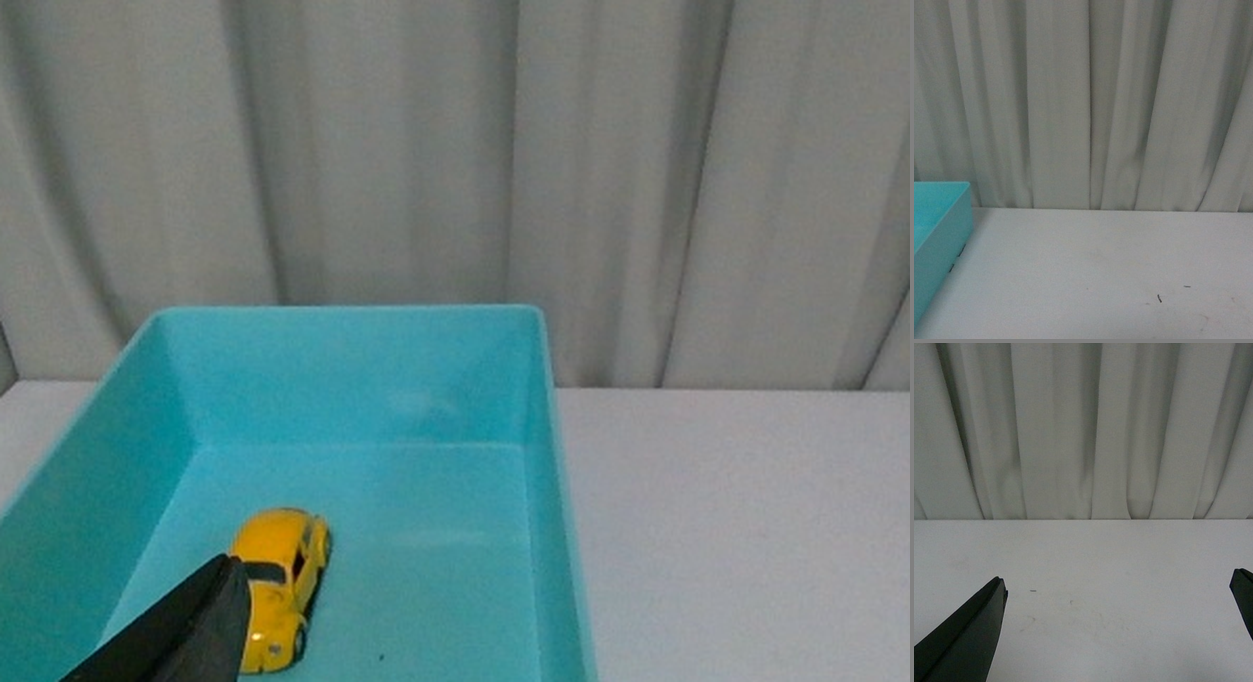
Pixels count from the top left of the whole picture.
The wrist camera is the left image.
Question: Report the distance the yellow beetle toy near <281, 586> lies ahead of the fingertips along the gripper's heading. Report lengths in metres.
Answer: 0.214 metres

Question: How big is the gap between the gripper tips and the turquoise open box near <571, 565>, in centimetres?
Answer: 20.3 centimetres

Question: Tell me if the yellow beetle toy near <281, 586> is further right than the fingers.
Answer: no

